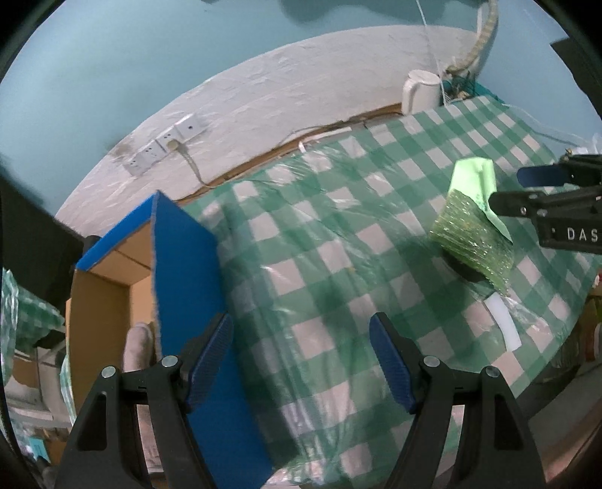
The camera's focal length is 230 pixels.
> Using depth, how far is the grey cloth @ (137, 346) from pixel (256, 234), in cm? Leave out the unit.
20.6
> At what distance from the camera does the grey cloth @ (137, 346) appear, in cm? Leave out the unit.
21.3
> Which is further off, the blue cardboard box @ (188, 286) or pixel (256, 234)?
pixel (256, 234)
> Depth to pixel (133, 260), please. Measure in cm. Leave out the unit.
27.5
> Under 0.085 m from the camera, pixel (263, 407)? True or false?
false
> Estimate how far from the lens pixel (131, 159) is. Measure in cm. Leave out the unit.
62.5
